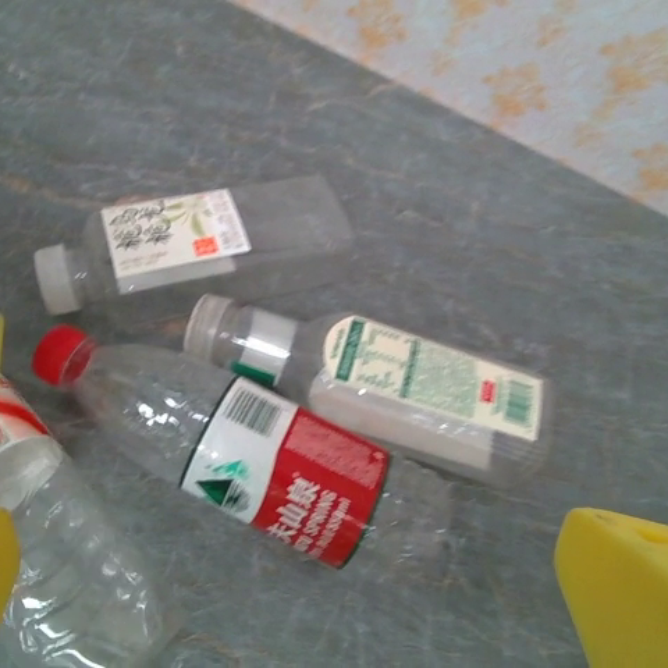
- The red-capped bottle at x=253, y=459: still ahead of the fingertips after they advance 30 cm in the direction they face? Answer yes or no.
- No
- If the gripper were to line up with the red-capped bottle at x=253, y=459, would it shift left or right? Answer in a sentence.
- Pretty sure it's left.
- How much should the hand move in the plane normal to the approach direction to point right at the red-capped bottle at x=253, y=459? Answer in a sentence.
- You'd move 1.6 cm to the left and 9.7 cm down.
